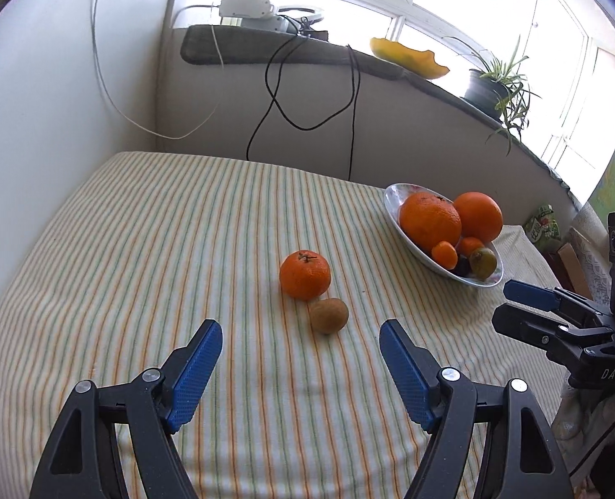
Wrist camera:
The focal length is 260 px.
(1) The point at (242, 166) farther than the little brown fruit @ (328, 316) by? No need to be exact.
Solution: 6 in
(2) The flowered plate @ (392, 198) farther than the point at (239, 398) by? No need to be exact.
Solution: 6 in
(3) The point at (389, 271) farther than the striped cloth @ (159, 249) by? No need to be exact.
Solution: 2 in
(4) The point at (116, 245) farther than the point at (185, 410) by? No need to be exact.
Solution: 4 in
